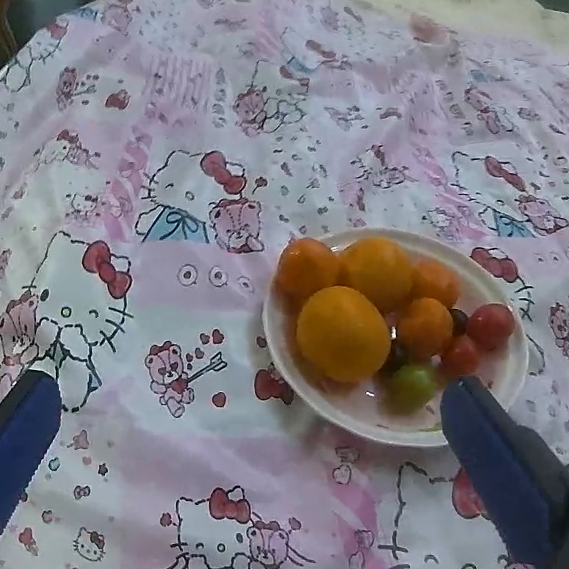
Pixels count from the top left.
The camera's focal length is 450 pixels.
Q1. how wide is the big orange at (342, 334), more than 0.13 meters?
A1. no

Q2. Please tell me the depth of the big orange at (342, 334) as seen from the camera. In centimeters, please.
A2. ~26.1 centimeters

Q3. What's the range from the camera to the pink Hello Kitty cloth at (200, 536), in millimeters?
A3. ~202 millimeters

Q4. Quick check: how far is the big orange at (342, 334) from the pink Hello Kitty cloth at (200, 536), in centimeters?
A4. ~14.2 centimeters

